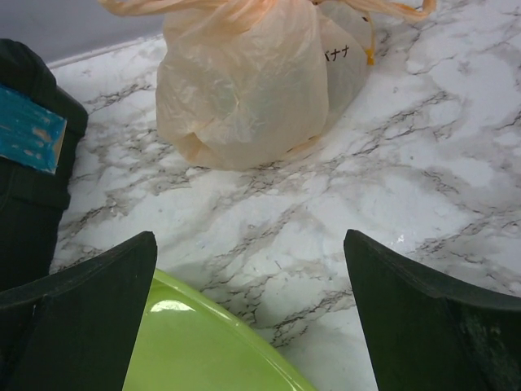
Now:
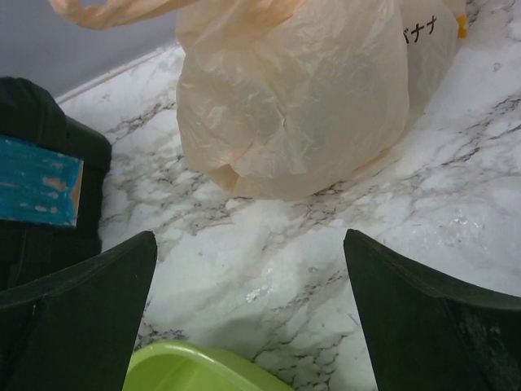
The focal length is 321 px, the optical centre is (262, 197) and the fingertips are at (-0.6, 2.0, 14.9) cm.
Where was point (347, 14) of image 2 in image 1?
[285, 34]
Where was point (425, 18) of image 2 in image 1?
[340, 46]
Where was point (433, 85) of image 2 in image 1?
[348, 95]
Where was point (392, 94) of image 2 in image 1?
[314, 93]
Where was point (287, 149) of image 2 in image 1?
[238, 123]
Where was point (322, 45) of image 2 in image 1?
[268, 51]
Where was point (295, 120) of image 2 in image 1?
[246, 103]
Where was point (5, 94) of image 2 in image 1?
[7, 52]
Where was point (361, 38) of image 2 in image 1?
[293, 51]
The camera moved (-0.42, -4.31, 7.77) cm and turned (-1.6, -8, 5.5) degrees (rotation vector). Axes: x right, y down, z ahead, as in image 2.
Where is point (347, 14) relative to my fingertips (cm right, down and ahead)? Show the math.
In image 1: (285, 34)
Lens distortion: small
With the camera's turn undone = (285, 34) rotated by (1.6, 8, -5.5) degrees = (315, 16)
Parallax in x = 315 - 347 = -32 px
Pixels from centre = 315 - 262 = 53 px
Depth = (focal length * move right - pixels from centre * move ahead) / parallax = (321 * (-0.42) - 53 * 7.77) / (-32) = (-134.82 - 411.81) / (-32) = -546.63 / (-32) = 17.1 cm
Right of the camera ≈ 4.6 cm
Down from the camera ≈ -9.9 cm
Offset = (right, down, depth) - fingertips = (4.6, -9.9, 17.1) - (-0.6, 2.0, 14.9) = (5.2, -11.9, 2.2) cm
Would closing now pinch that exact spot? no
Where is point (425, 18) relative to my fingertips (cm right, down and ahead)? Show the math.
In image 1: (340, 46)
Lens distortion: small
With the camera's turn undone = (340, 46) rotated by (1.6, 8, -5.5) degrees = (374, 19)
Parallax in x = 374 - 425 = -51 px
Pixels from centre = 374 - 262 = 112 px
Depth = (focal length * move right - pixels from centre * move ahead) / parallax = (321 * (-0.42) - 112 * 7.77) / (-51) = (-134.82 - 870.24) / (-51) = -1005.06 / (-51) = 19.7 cm
Right of the camera ≈ 10.2 cm
Down from the camera ≈ -11.2 cm
Offset = (right, down, depth) - fingertips = (10.2, -11.2, 19.7) - (-0.6, 2.0, 14.9) = (10.8, -13.2, 4.8) cm
Would closing now pinch that exact spot? no
